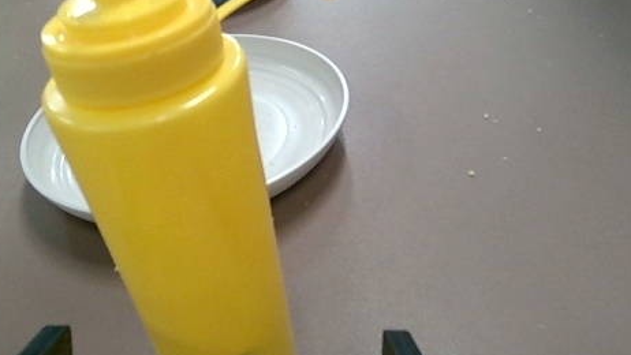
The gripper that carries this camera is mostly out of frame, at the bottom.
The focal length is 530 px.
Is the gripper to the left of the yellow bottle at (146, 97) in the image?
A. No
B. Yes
A
